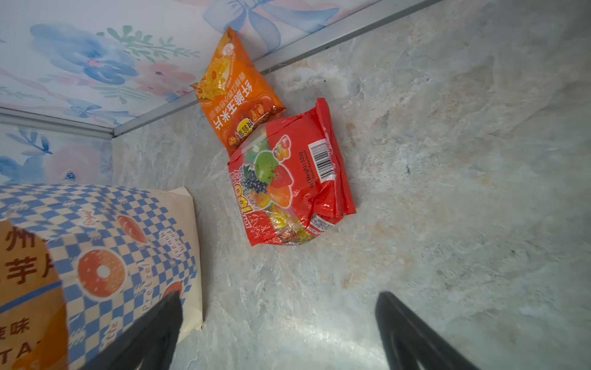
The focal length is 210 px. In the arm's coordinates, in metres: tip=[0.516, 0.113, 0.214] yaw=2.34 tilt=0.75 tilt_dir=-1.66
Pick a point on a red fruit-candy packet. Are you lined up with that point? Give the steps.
Red fruit-candy packet: pixel (290, 182)
Going straight down, the gripper lands at: (363, 241)
Gap right in the image ≈ -0.070 m
Gap up in the image ≈ 0.065 m
Image right, in the arm's axes = (cos(yaw), sin(yaw)) = (cos(2.34), sin(2.34)) = (-0.696, 0.718)
Image up, in the arm's axes = (-sin(yaw), cos(yaw)) = (-0.718, -0.696)
Move = gap right × image right + gap up × image up = -0.070 × (-0.696, 0.718) + 0.065 × (-0.718, -0.696) = (0.002, -0.096) m
Target = tip + move = (0.516, 0.113) + (0.002, -0.096) = (0.518, 0.017) m
Distance to move = √(0.002² + (-0.096)²) = 0.096 m
Lined up (within 0.02 m)? 0.096 ≥ 0.02, so no
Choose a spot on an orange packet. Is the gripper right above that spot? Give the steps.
Orange packet: pixel (239, 100)
Going straight down, the gripper lands at: (363, 241)
Gap right in the image ≈ -0.161 m
Gap up in the image ≈ 0.183 m
Image right, in the arm's axes = (cos(yaw), sin(yaw)) = (cos(2.34), sin(2.34)) = (-0.696, 0.718)
Image up, in the arm's axes = (-sin(yaw), cos(yaw)) = (-0.718, -0.696)
Move = gap right × image right + gap up × image up = -0.161 × (-0.696, 0.718) + 0.183 × (-0.718, -0.696) = (-0.019, -0.243) m
Target = tip + move = (0.516, 0.113) + (-0.019, -0.243) = (0.497, -0.130) m
Distance to move = √((-0.019)² + (-0.243)²) = 0.244 m
Lined up (within 0.02 m)? 0.244 ≥ 0.02, so no
